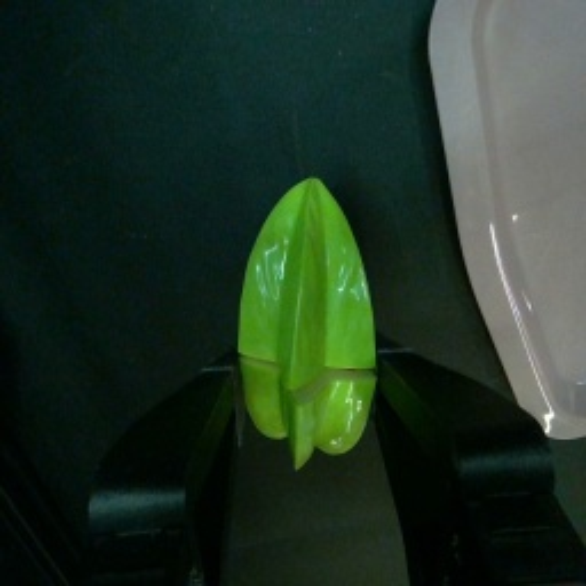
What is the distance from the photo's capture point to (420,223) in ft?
0.451

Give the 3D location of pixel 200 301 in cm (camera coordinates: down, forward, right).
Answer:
(0.2, 17.0, -4.4)

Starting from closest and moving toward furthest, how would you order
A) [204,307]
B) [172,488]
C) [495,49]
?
[172,488] → [495,49] → [204,307]

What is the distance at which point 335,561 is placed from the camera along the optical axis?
211mm

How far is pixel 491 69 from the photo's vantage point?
0.378 ft

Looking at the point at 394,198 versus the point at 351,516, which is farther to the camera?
the point at 351,516

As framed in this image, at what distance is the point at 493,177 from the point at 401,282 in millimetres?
43

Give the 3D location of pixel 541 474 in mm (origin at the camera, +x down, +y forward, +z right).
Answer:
(27, 72, 50)

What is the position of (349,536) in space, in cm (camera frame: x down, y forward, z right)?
(10.2, 20.1, 3.1)

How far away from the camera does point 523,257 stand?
13.3cm

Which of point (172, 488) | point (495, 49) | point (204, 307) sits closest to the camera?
point (172, 488)

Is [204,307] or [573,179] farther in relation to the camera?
[204,307]

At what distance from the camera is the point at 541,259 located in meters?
0.131

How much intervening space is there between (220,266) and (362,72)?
84mm

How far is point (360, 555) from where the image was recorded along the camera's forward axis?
0.204m

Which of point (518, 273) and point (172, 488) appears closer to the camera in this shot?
point (172, 488)

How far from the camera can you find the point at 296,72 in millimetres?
130

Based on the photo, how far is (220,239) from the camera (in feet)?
0.516

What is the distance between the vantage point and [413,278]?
5.70 inches

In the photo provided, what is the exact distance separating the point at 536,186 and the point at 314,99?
81 millimetres

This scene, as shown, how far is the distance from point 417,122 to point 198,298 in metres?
0.110

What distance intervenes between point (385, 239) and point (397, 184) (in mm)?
17

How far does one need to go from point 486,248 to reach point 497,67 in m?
0.046
